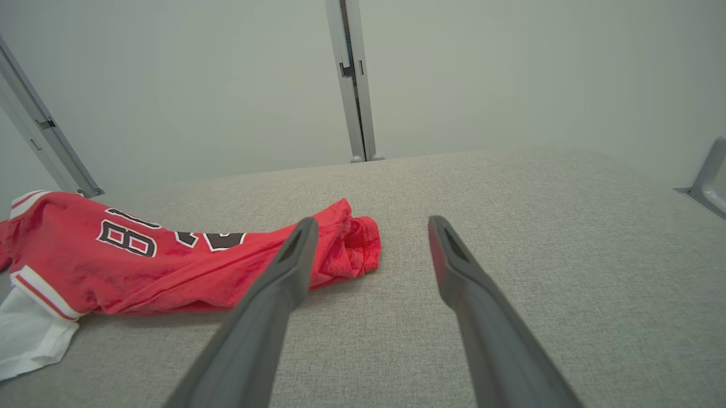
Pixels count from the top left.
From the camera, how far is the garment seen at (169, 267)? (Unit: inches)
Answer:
approximately 9.8 in
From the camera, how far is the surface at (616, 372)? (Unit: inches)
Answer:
approximately 6.9 in
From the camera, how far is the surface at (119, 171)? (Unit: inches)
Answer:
approximately 37.8 in
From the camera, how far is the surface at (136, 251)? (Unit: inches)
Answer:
approximately 10.8 in
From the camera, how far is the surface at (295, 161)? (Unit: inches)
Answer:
approximately 35.4 in
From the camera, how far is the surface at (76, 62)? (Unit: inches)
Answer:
approximately 30.6 in
